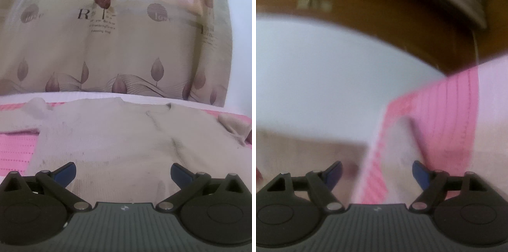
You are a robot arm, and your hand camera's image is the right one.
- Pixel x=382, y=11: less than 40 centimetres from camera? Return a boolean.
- False
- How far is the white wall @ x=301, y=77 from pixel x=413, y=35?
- 57.1 centimetres or so.
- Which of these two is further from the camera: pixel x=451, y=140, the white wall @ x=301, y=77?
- The white wall @ x=301, y=77 lies farther out.
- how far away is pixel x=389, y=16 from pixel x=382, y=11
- Roughly 4.4 centimetres.
